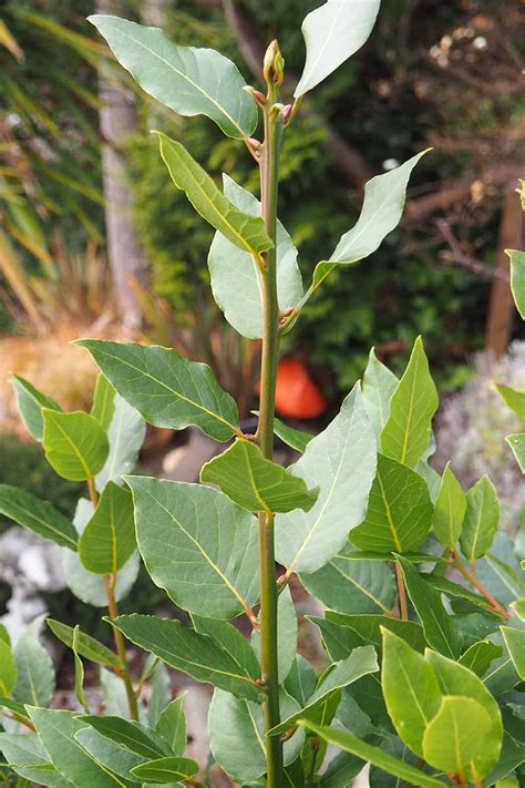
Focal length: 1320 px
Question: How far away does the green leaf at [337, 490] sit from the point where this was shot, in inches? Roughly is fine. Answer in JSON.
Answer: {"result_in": 23}

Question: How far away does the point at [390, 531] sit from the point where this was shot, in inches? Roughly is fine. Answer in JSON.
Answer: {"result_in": 24}

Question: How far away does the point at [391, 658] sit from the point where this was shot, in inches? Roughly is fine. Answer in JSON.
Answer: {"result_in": 22}

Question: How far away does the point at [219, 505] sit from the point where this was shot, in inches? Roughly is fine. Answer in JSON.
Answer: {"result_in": 24}

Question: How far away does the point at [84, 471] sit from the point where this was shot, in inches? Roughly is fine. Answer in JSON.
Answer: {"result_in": 25}

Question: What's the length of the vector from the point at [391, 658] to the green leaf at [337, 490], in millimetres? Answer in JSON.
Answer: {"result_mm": 78}

